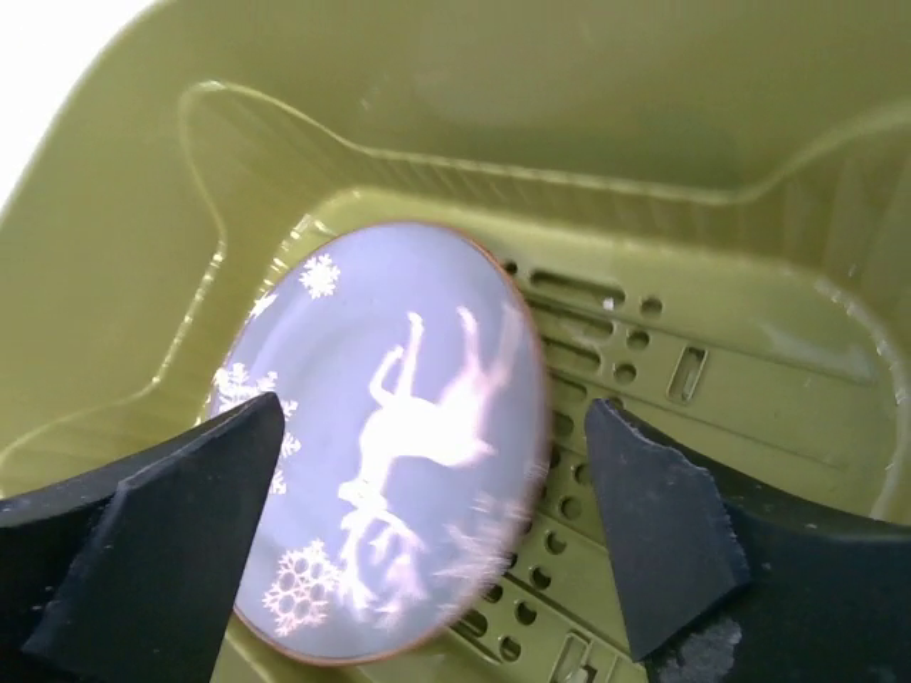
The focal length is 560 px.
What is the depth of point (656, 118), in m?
0.178
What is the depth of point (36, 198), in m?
0.266
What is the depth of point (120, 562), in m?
0.078
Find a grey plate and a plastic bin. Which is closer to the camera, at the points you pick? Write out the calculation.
Grey plate: at (396, 349), depth ≈ 27.7 cm
Plastic bin: at (688, 181), depth ≈ 19.9 cm
Comparison: 19.9 < 27.7
Closer: plastic bin
